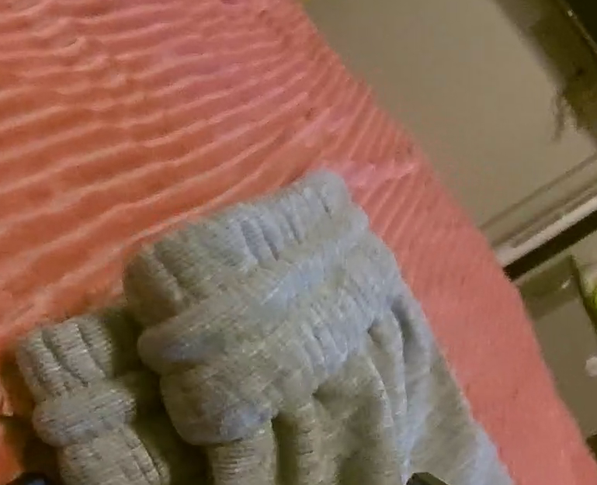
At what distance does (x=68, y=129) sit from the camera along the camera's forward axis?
0.224m

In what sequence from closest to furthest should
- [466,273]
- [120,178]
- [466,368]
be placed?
[120,178], [466,368], [466,273]

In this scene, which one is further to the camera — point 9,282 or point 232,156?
point 232,156

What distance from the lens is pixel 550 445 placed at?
469 millimetres

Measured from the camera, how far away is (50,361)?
0.449 feet

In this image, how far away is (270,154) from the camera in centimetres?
34.5

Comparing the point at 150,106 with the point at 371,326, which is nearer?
the point at 371,326

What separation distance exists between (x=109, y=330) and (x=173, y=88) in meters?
0.194

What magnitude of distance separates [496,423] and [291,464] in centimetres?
29.6

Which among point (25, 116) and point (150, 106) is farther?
point (150, 106)

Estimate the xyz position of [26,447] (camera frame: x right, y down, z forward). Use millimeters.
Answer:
(-75, 56, 141)

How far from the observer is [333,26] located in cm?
183.0

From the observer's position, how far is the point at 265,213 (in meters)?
0.163

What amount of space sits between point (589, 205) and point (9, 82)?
1553 mm

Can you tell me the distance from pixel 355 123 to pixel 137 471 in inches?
15.52

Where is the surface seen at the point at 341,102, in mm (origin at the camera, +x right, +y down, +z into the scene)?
(39, -122, 494)

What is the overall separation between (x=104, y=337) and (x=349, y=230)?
0.093 m

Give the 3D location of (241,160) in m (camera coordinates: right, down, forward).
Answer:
(-0.030, -0.046, 0.318)

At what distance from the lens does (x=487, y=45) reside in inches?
66.39

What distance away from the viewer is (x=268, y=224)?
16.2cm

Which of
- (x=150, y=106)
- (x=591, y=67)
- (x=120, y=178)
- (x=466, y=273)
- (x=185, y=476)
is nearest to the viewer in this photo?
(x=185, y=476)

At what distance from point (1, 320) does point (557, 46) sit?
71.87 inches

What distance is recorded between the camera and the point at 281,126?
0.374 metres
